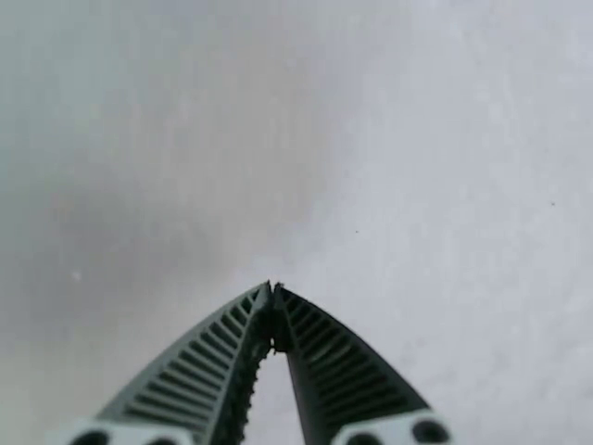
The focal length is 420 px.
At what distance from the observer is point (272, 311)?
0.11 meters

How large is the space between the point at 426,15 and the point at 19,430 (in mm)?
184

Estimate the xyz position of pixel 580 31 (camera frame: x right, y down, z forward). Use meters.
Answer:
(0.089, -0.060, 0.130)

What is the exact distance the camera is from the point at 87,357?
0.438 ft

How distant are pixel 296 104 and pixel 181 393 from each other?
0.09 meters

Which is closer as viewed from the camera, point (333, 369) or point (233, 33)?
point (333, 369)

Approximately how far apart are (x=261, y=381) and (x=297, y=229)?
0.05 m

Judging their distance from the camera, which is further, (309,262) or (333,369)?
(309,262)

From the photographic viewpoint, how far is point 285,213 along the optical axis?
5.14 inches

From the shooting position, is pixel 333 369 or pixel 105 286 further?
pixel 105 286

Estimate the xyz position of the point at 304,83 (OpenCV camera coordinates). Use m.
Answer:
(0.002, -0.042, 0.126)

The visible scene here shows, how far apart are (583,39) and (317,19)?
84 mm

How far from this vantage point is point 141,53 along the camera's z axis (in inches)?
4.81

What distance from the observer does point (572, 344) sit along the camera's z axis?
0.466 feet

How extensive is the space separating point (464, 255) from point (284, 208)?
6.0 centimetres

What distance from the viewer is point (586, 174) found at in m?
0.14

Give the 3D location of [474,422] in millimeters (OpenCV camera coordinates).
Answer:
(61, 68, 143)

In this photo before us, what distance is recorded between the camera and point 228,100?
12.5cm

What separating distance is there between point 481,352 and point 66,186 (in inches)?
5.59

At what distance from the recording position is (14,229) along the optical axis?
12.7cm

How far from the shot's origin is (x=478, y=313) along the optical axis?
0.453 ft
